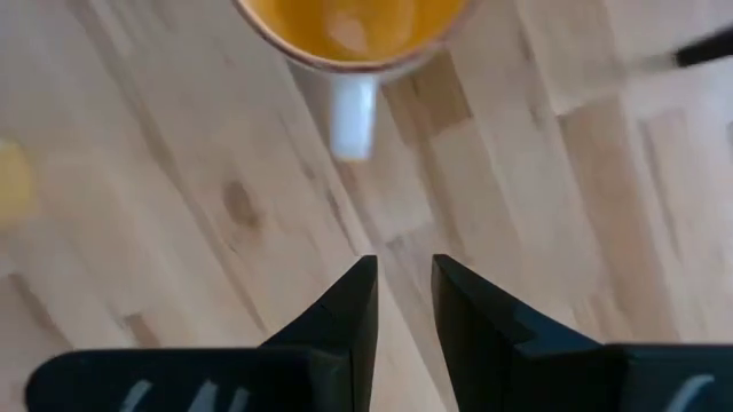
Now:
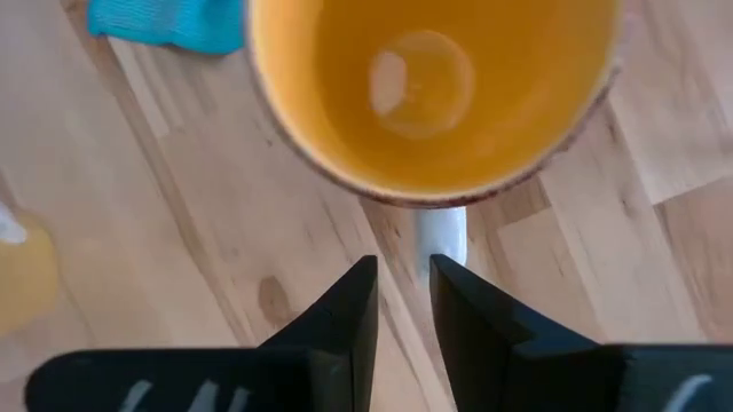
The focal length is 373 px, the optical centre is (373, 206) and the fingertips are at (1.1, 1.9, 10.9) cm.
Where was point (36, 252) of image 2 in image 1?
[11, 163]
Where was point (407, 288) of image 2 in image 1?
[352, 188]
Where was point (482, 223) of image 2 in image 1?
[415, 129]
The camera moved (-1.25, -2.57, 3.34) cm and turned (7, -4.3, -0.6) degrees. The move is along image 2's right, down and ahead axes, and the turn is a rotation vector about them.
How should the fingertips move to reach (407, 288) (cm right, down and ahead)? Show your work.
In image 1: (352, 188)
Lens distortion: small
With the camera's turn undone = (352, 188) rotated by (-7, 4.3, 0.6) degrees = (380, 234)
Shift in y = 234 − 288 = -54 px
Pixels from centre = 234 − 206 = 28 px
Depth = (focal length × move down − pixels from centre × move ahead) / shift = (373 × (-2.57) − 28 × 3.34) / (-54) = (-958.61 − 93.52) / (-54) = -1052.13 / (-54) = 19.5 cm
Right of the camera = (x − centre x) × depth / focal length = (407 − 373) × 19.5 / 373 = 1.8 cm
Down from the camera = (y − centre y) × depth / focal length = (288 − 206) × 19.5 / 373 = 4.3 cm
Offset = (right, down, depth) − fingertips = (1.8, 4.3, 19.5) − (1.1, 1.9, 10.9) = (0.7, 2.4, 8.6) cm
Is that point where the fingertips would close? no
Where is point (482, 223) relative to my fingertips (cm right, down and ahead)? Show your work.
In image 1: (415, 129)
Lens distortion: small
With the camera's turn undone = (415, 129) rotated by (-7, 4.3, 0.6) degrees = (443, 176)
Shift in y = 176 − 223 = -47 px
Pixels from centre = 176 − 206 = -30 px
Depth = (focal length × move down − pixels from centre × move ahead) / shift = (373 × (-2.57) − (-30) × 3.34) / (-47) = (-958.61 − (-100.2)) / (-47) = -858.41 / (-47) = 18.3 cm
Right of the camera = (x − centre x) × depth / focal length = (482 − 373) × 18.3 / 373 = 5.3 cm
Down from the camera = (y − centre y) × depth / focal length = (223 − 206) × 18.3 / 373 = 0.8 cm
Offset = (right, down, depth) − fingertips = (5.3, 0.8, 18.3) − (1.1, 1.9, 10.9) = (4.2, -1.1, 7.4) cm
Is that point where the fingertips would close? no
